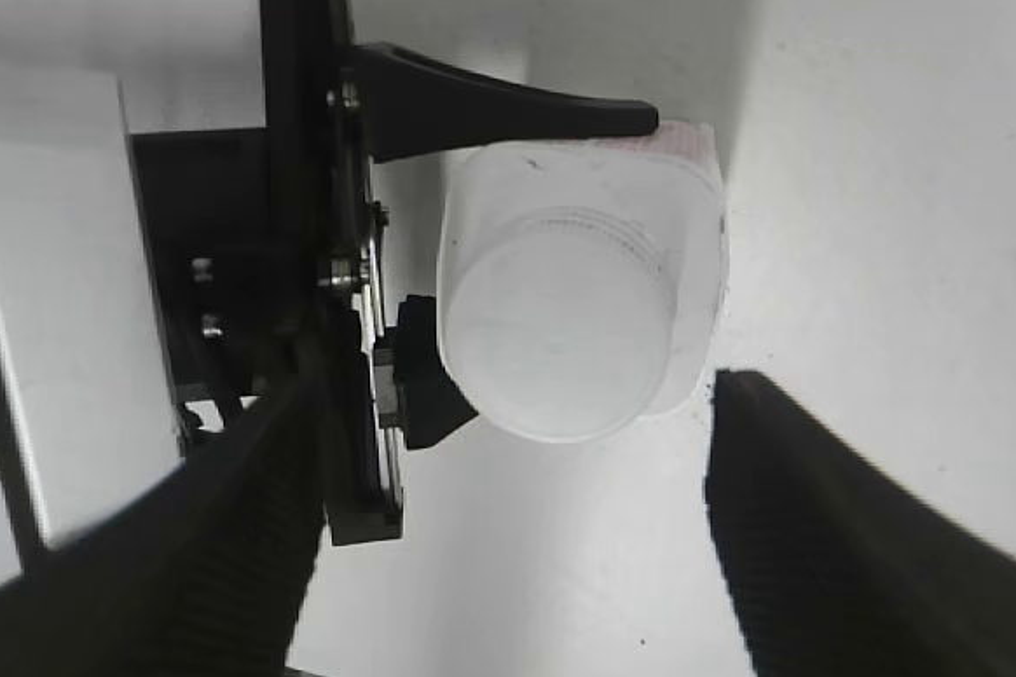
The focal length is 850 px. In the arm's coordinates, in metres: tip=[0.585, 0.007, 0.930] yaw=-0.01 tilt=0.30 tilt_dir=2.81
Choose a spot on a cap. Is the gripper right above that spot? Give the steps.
Cap: pixel (557, 316)
Going straight down, the gripper lands at: (555, 362)
Gap right in the picture ≈ 0.000 m
Gap up in the picture ≈ 0.008 m
Picture right, in the arm's axes = (cos(yaw), sin(yaw)) = (cos(-0.01), sin(-0.01)) = (1.000, -0.010)
Picture up, in the arm's axes = (-sin(yaw), cos(yaw)) = (0.010, 1.000)
Move = gap right * picture right + gap up * picture up = 0.000 * (1.000, -0.010) + 0.008 * (0.010, 1.000) = (0.000, 0.008) m
Goal = tip + move = (0.585, 0.007) + (0.000, 0.008) = (0.585, 0.015) m
Length of the move = sqrt(0.000^2 + 0.008^2) = 0.008 m
Lined up (within 0.02 m)? 0.008 < 0.02, so yes
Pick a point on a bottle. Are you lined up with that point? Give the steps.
Bottle: pixel (695, 245)
Going straight down, the gripper lands at: (555, 362)
Gap right in the picture ≈ 0.020 m
Gap up in the picture ≈ 0.012 m
Picture right, in the arm's axes = (cos(yaw), sin(yaw)) = (cos(-0.01), sin(-0.01)) = (1.000, -0.010)
Picture up, in the arm's axes = (-sin(yaw), cos(yaw)) = (0.010, 1.000)
Move = gap right * picture right + gap up * picture up = 0.020 * (1.000, -0.010) + 0.012 * (0.010, 1.000) = (0.020, 0.012) m
Goal = tip + move = (0.585, 0.007) + (0.020, 0.012) = (0.605, 0.019) m
Length of the move = sqrt(0.020^2 + 0.012^2) = 0.023 m
Lined up (within 0.02 m)? 0.023 >= 0.02, so no
